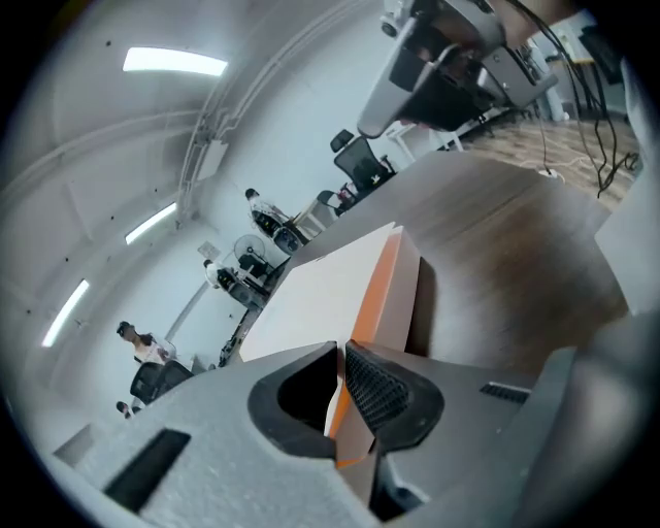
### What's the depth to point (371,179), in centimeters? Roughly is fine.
approx. 185 centimeters

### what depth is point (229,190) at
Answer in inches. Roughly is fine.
approx. 120 inches

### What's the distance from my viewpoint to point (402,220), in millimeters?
approx. 329 millimeters

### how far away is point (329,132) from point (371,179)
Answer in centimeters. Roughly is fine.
approx. 138 centimeters

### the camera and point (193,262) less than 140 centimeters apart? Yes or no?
no

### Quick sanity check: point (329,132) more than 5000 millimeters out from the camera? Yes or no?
no

